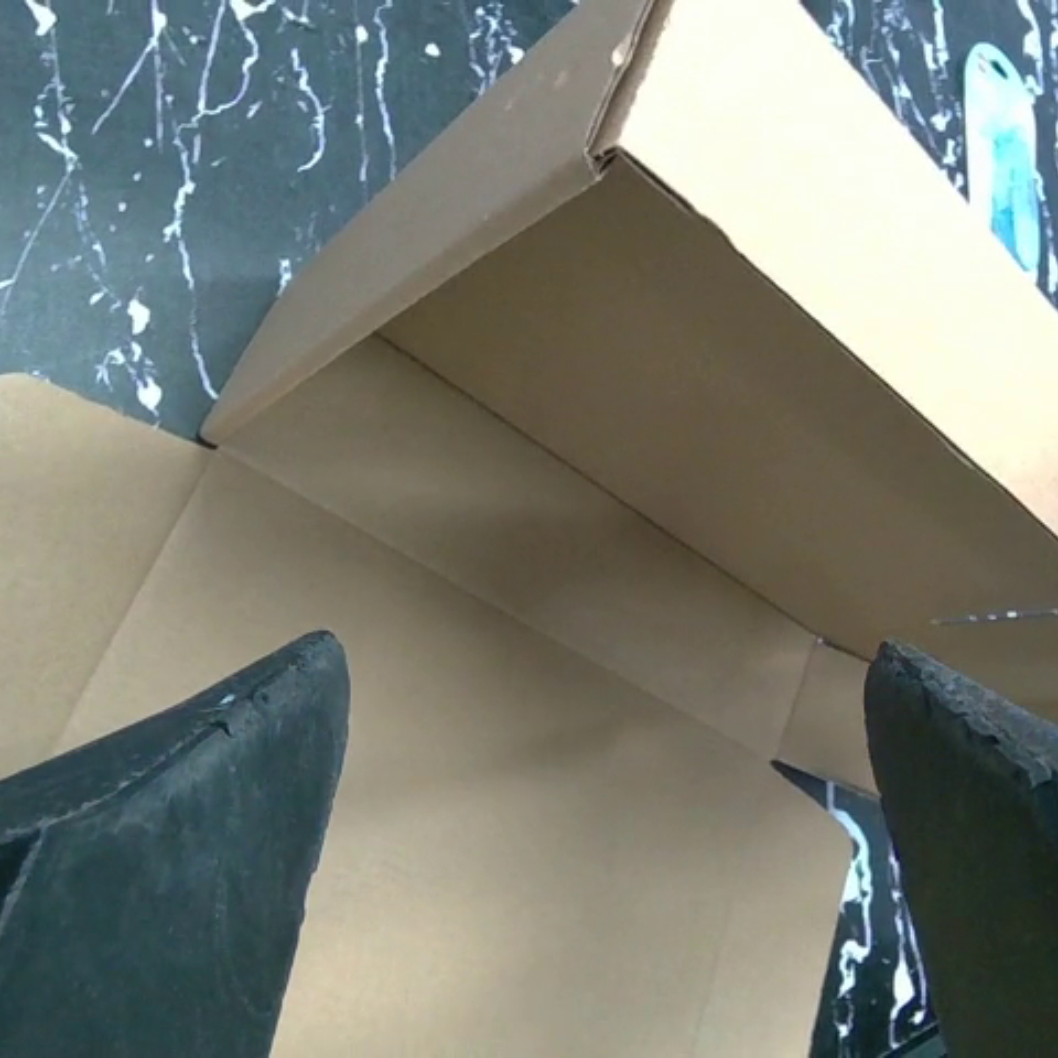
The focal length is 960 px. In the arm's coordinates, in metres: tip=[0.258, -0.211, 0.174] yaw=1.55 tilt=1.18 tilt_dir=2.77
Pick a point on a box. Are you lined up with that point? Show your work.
Box: pixel (547, 538)
Going straight down, the gripper lands at: (248, 671)
Error right in the picture ≈ 0.100 m
Error up in the picture ≈ 0.049 m
Picture right, in the arm's axes = (cos(yaw), sin(yaw)) = (cos(1.55), sin(1.55)) = (0.021, 1.000)
Picture up, in the arm's axes = (-sin(yaw), cos(yaw)) = (-1.000, 0.021)
Move = error right × picture right + error up × picture up = 0.100 × (0.021, 1.000) + 0.049 × (-1.000, 0.021) = (-0.047, 0.101) m
Target = tip + move = (0.258, -0.211) + (-0.047, 0.101) = (0.211, -0.110) m
Distance to move = √((-0.047)² + 0.101²) = 0.111 m
Lined up (within 0.02 m)? 0.111 ≥ 0.02, so no
